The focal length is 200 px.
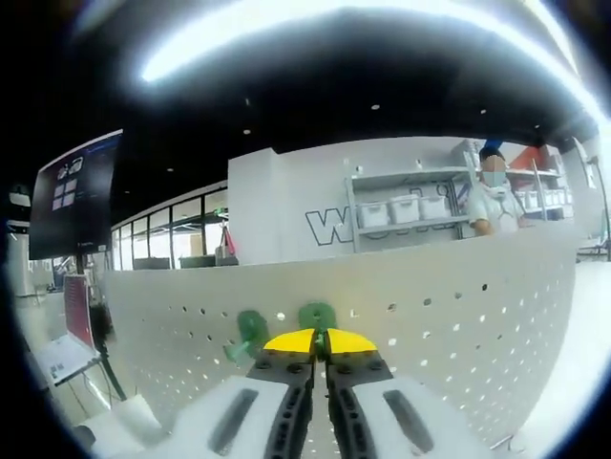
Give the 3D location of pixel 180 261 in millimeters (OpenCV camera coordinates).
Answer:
(-2635, 515, 3227)

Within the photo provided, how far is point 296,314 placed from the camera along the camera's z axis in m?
0.132

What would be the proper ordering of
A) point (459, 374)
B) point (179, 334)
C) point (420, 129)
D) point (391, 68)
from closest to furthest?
point (459, 374) → point (179, 334) → point (391, 68) → point (420, 129)

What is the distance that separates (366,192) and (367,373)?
8.412 feet

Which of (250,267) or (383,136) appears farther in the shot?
(383,136)

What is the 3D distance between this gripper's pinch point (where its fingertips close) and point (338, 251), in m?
2.511

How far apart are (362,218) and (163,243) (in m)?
4.497

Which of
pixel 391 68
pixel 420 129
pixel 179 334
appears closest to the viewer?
pixel 179 334

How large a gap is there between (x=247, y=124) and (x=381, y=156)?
6.053ft

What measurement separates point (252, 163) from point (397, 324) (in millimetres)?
2956

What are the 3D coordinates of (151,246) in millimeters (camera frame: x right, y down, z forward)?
(-4230, 290, 3844)

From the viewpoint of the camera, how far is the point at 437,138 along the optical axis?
2441mm

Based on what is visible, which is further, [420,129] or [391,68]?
[420,129]

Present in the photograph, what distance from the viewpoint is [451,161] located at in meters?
2.385

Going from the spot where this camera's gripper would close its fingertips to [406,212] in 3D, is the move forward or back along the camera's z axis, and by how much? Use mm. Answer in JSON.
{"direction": "forward", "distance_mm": 1745}

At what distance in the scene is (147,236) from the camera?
3.873 meters

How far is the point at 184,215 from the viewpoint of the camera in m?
3.713

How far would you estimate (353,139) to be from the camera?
8.929 ft

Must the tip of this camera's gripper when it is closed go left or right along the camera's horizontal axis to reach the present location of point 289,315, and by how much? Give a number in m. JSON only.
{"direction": "left", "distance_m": 0.031}

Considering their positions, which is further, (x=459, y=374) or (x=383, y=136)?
(x=383, y=136)

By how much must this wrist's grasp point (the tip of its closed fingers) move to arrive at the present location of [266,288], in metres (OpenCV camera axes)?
(-0.047, -0.018, 0.008)

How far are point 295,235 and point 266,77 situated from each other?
1.996 meters

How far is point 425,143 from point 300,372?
3.211 meters

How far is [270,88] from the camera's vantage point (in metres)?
1.674

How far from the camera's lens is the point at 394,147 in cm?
255.5

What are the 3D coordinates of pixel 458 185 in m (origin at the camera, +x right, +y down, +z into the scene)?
(2.006, -0.707, 2.307)

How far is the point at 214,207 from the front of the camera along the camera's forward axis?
3.581 meters
